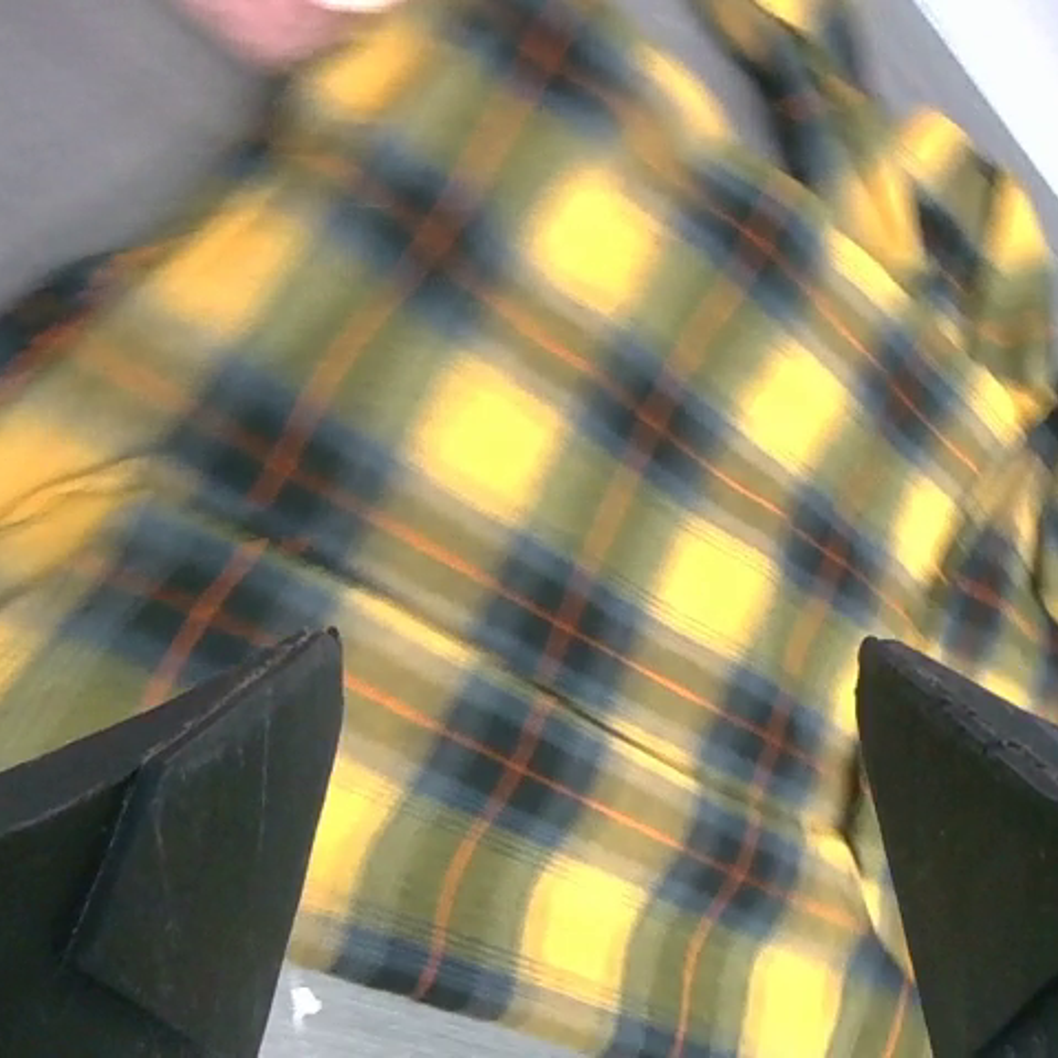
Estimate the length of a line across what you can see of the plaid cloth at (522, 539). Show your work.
True size ≈ 39.2 cm
Edge pixels: (392, 987), (663, 56)
Apparent size = √((663 − 392)² + (987 − 56)²) = 970 px
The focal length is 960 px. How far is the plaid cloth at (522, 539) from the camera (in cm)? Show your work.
Distance = focal length × true size ÷ apparent size = 960 × 39.2 ÷ 970 = 38.8 cm
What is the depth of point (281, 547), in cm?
32.6
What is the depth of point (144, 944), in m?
0.086
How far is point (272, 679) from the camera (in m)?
0.119
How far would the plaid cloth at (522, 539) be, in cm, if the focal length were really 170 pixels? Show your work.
Distance = focal length × true size ÷ apparent size = 170 × 39.2 ÷ 970 = 6.9 cm
